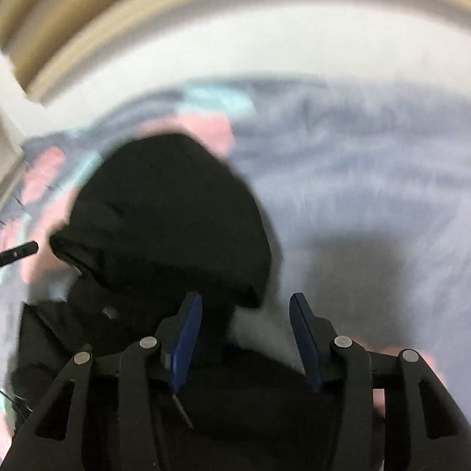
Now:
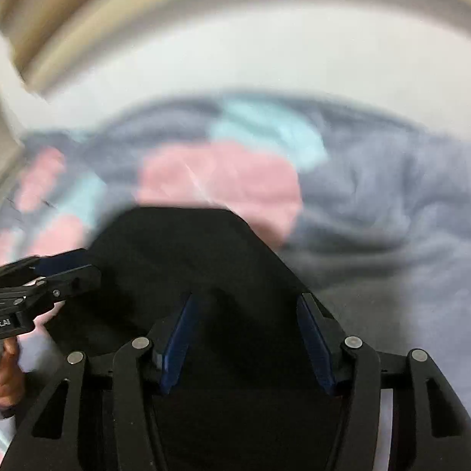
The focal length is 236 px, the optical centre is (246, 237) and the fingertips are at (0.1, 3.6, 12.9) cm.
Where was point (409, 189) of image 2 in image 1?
[308, 115]
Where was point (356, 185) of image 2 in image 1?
[270, 121]
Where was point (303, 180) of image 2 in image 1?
[234, 125]
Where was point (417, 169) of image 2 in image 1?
[316, 103]
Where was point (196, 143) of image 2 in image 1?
[168, 119]
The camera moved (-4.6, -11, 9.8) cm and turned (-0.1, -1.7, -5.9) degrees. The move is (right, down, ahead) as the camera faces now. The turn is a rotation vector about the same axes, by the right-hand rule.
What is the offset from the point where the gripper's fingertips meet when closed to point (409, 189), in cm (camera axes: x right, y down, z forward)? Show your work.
Match in image 1: (308, 115)
Lens distortion: too large to triangulate
Depth ≈ 18.6 cm
Right of the camera ≈ 15.9 cm
Down from the camera ≈ -4.7 cm
Offset = (right, down, depth) - fingertips = (15.9, -4.7, 18.6) - (0.1, 3.6, 12.9) = (15.8, -8.3, 5.7) cm
Between the fingers? no
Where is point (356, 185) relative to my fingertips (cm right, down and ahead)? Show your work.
Match in image 1: (270, 121)
Lens distortion: too large to triangulate
Depth ≈ 20.6 cm
Right of the camera ≈ 10.7 cm
Down from the camera ≈ -5.0 cm
Offset = (right, down, depth) - fingertips = (10.7, -5.0, 20.6) - (0.1, 3.6, 12.9) = (10.6, -8.6, 7.7) cm
Between the fingers? no
